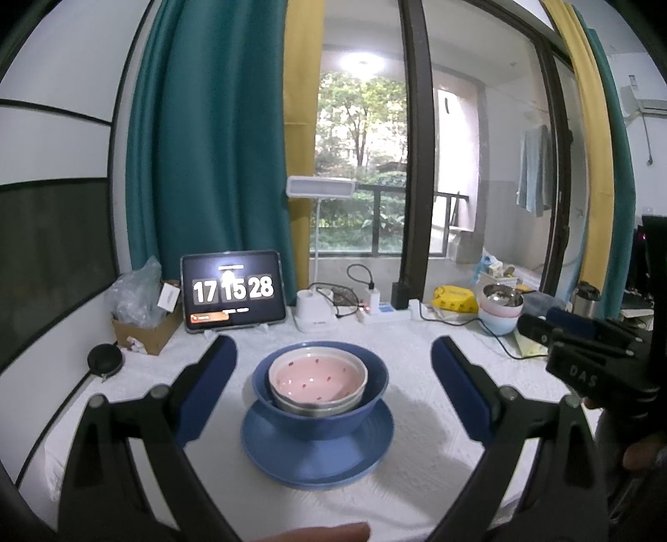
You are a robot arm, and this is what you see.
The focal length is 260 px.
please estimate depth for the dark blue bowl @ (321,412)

24.2 centimeters

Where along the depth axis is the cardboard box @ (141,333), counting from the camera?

39.2 centimeters

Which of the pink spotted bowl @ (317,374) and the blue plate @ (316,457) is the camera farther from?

The pink spotted bowl

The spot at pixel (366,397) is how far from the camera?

27.7 centimeters

